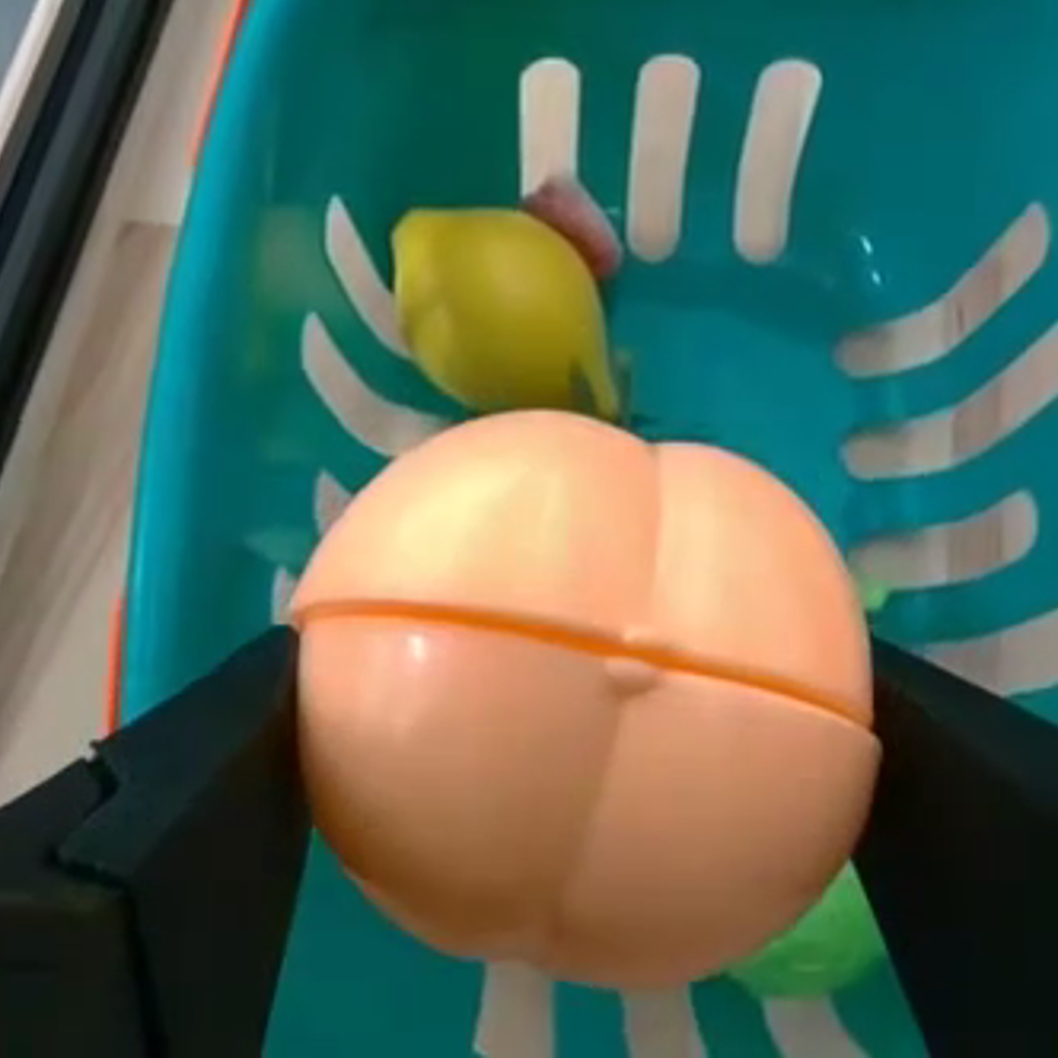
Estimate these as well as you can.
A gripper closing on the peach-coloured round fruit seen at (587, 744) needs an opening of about 4.9 centimetres.
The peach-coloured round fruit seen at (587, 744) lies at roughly 8.1 centimetres from the camera.
